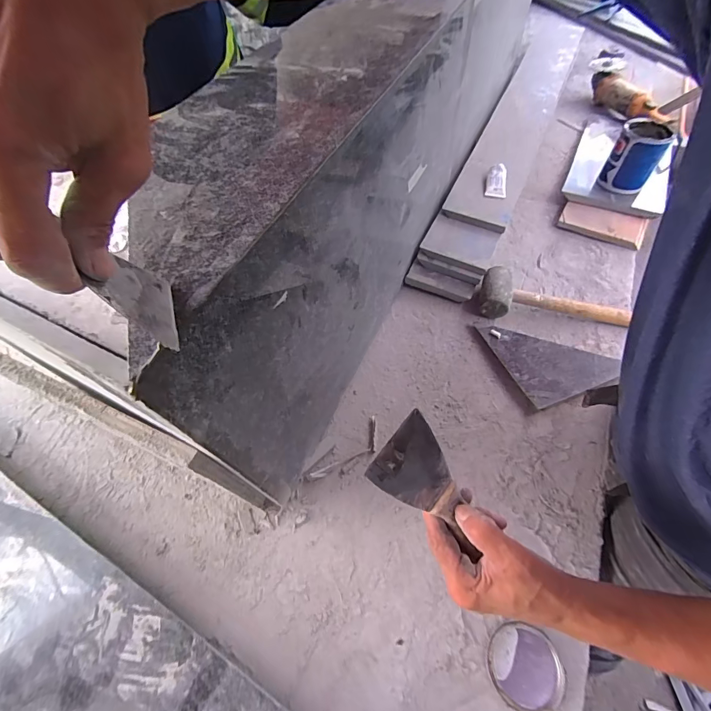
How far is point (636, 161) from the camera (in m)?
0.77
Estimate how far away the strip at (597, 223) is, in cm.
83.5
